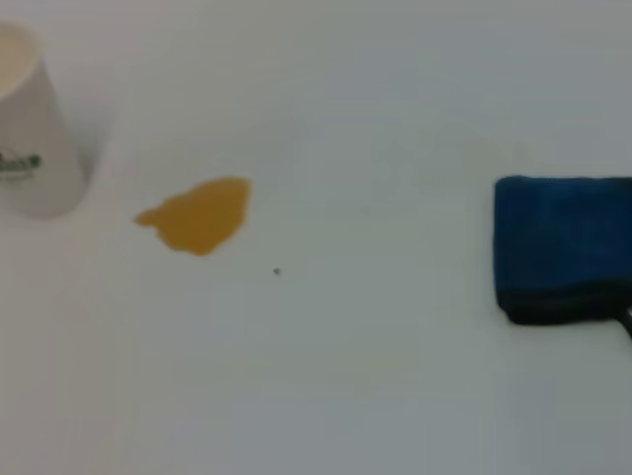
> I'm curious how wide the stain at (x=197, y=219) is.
69 mm
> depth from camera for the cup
574 mm
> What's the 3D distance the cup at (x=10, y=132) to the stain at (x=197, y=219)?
132 mm
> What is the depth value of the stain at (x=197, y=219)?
639 mm
